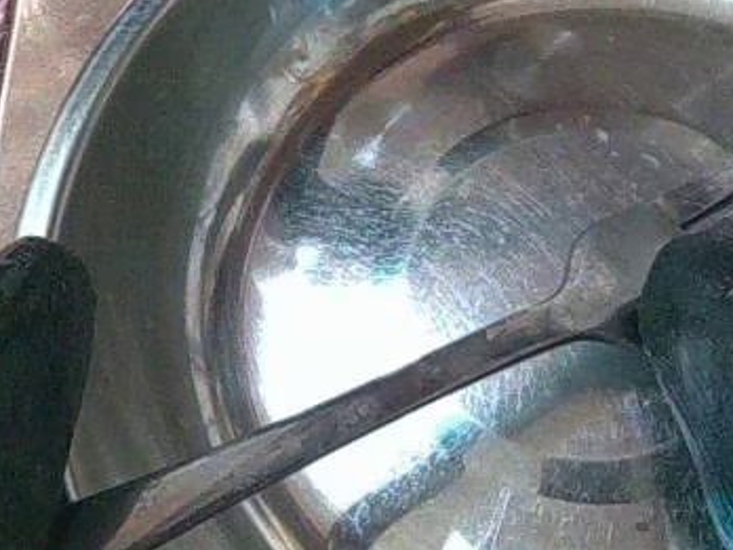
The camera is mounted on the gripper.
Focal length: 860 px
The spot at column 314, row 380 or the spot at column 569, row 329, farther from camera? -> The spot at column 314, row 380
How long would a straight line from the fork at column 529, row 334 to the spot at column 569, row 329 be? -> About 0.5 cm
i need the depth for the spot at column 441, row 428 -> About 12.4 cm
